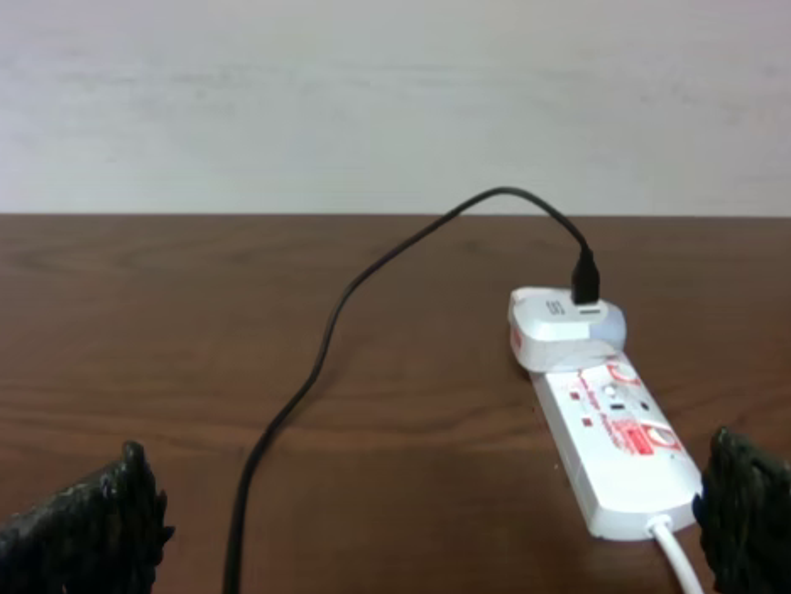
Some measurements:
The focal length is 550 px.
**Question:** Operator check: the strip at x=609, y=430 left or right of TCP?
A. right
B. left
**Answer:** A

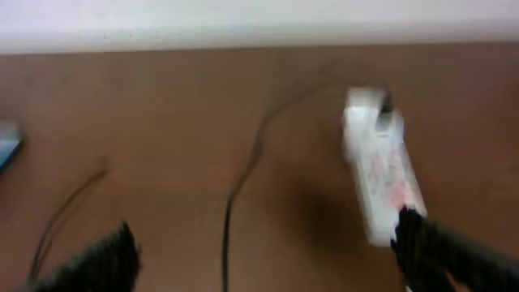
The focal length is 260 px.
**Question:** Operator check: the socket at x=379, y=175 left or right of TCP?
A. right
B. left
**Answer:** A

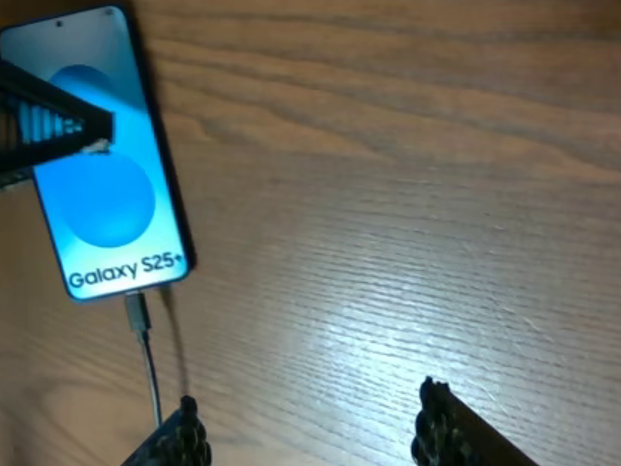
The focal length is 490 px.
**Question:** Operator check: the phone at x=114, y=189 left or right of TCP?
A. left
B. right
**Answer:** A

